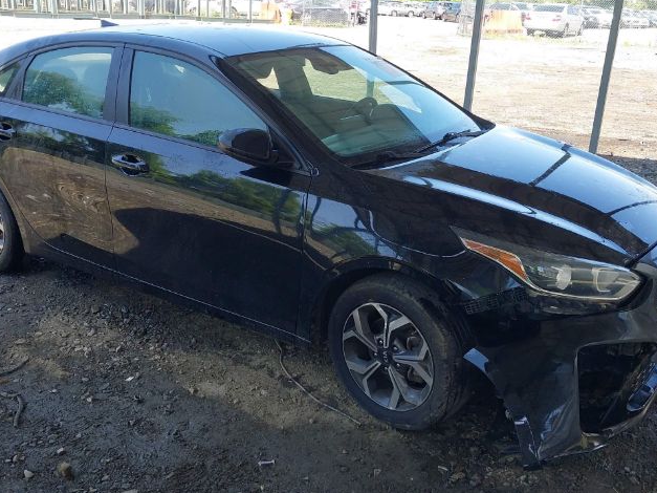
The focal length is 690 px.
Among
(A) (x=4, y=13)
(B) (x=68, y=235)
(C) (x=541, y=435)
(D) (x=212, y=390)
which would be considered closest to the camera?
(C) (x=541, y=435)

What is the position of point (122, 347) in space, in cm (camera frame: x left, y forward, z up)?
(116, 384, -57)

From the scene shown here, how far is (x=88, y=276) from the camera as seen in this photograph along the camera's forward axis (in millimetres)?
4711

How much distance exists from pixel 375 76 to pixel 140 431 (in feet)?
8.02

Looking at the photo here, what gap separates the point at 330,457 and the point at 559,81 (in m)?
15.1

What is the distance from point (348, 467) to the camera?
2.94 m

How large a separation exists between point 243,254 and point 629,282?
1.73 meters

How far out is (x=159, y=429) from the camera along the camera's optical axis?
124 inches

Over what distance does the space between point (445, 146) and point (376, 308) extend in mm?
1130

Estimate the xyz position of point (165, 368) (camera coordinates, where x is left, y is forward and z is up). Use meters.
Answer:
(0.87, 3.65, -0.65)

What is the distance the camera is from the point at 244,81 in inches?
135

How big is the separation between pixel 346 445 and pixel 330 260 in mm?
829

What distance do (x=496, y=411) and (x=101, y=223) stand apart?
2.35 meters

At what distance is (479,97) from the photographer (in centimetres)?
1307

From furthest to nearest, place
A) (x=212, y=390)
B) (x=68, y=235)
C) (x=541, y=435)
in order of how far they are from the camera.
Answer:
(x=68, y=235)
(x=212, y=390)
(x=541, y=435)

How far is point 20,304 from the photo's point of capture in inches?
168

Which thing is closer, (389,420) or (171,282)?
(389,420)

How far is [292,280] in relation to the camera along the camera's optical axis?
3.24 m

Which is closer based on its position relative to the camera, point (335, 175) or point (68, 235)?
point (335, 175)

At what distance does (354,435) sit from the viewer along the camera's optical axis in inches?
123

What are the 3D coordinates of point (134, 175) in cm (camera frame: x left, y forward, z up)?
(103, 363, 37)

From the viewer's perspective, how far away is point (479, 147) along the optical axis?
372cm

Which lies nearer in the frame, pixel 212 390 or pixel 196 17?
pixel 212 390
